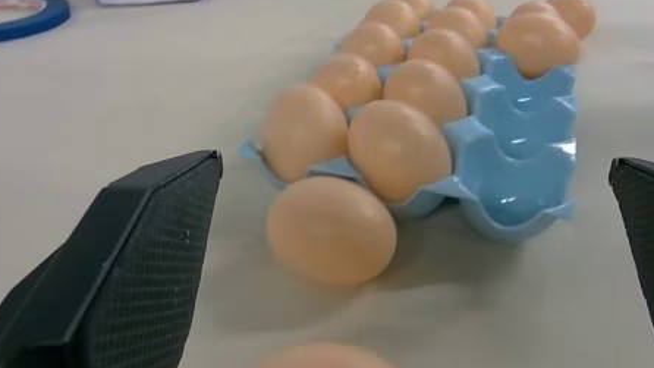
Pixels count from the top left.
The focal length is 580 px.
What depth would a depth sensor at the camera report for the smooth pale orange-tan egg near 398,148?
A) 0.23 m B) 0.51 m C) 1.12 m D) 2.45 m

A

How wide is the smooth pale orange-tan egg near 398,148, for grasping purposes?
A) 0.04 m B) 0.02 m

A

